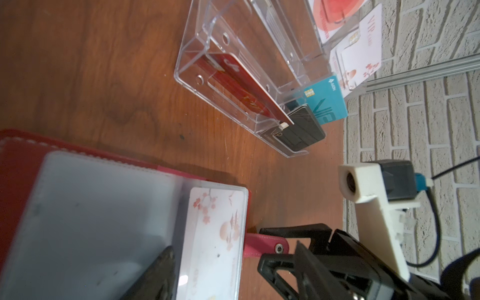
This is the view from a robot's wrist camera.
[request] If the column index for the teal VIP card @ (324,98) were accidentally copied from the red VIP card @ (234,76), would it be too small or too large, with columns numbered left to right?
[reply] too small
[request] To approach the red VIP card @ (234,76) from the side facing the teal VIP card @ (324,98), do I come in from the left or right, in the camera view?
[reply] right
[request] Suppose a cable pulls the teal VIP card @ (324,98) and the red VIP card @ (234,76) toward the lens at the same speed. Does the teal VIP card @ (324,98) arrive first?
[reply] no
